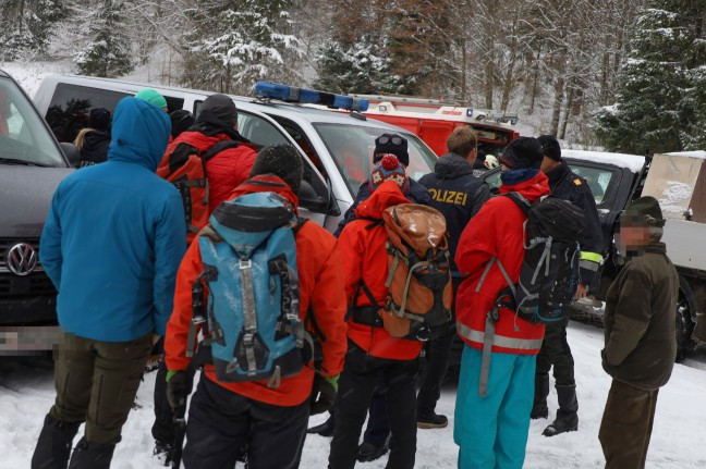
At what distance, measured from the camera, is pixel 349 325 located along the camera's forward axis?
336 centimetres

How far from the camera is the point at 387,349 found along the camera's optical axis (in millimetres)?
3309

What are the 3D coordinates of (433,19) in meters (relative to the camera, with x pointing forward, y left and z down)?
(27.12, -3.34, -9.01)

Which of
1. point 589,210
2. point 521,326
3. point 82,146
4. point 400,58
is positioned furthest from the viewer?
point 400,58

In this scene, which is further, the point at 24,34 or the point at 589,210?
the point at 24,34

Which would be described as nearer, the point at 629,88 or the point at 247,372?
the point at 247,372

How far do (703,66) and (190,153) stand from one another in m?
16.7

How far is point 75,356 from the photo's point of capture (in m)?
2.87

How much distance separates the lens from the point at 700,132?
1716 cm

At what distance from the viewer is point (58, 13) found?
36.8 metres

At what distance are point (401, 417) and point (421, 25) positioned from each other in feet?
81.5

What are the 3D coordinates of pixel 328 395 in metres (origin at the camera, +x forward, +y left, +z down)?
(2.72, 0.10, 0.67)

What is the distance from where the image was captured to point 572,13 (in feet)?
89.5

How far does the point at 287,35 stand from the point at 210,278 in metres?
27.1

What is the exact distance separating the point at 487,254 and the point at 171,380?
71.6 inches

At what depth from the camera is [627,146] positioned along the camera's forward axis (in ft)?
65.1

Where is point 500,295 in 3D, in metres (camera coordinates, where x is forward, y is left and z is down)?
(3.52, -0.80, 0.33)

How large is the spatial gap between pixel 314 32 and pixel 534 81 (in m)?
14.1

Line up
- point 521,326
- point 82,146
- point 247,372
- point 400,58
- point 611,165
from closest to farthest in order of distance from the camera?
point 247,372 → point 521,326 → point 82,146 → point 611,165 → point 400,58

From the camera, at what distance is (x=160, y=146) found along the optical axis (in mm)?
3018

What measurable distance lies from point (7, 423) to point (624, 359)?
3.50 m

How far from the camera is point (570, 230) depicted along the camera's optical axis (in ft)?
11.1
